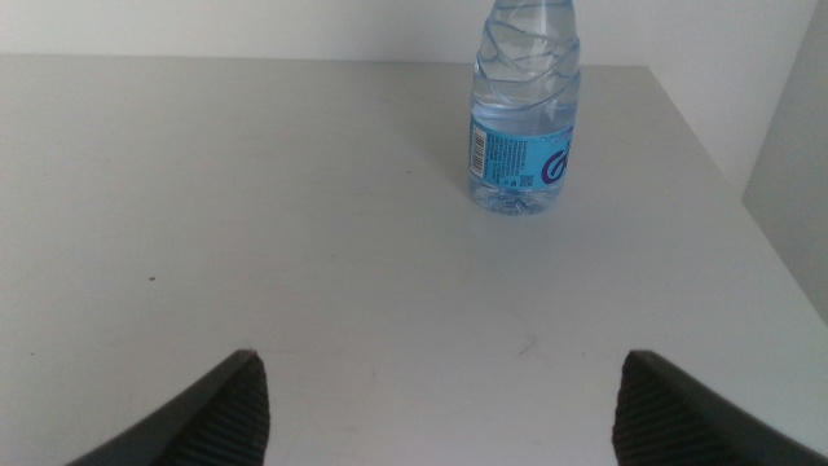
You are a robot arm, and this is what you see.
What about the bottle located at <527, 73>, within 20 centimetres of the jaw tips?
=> no
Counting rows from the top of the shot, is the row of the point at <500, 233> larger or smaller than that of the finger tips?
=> smaller
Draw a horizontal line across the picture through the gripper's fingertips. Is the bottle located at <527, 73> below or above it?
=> above
